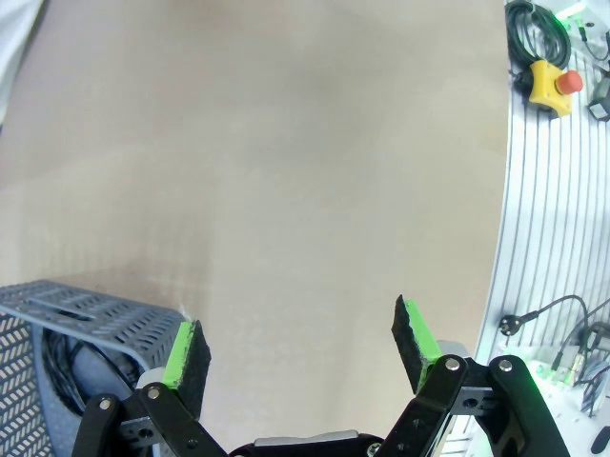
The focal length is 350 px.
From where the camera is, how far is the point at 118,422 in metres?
0.080

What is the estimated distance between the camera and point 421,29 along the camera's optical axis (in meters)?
0.318

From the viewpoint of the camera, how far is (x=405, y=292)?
0.332 meters

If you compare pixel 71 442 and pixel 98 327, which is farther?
pixel 71 442

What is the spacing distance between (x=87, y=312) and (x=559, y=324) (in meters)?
0.711

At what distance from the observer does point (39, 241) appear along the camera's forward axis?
0.304m

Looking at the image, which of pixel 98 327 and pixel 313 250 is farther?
pixel 313 250

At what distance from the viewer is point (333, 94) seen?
31.6cm

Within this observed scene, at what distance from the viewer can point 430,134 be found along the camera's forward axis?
0.325 metres

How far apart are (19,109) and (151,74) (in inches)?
7.34

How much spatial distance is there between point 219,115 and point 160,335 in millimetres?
205

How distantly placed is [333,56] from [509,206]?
0.367m

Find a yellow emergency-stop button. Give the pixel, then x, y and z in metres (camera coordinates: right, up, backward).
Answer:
(553,84), at (0.403, 0.243, -0.422)

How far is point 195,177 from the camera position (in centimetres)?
31.3

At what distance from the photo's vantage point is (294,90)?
12.36 inches

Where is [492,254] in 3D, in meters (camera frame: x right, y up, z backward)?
(0.202, -0.023, -0.337)

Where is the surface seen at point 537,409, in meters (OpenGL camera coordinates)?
(0.062, -0.047, -0.069)
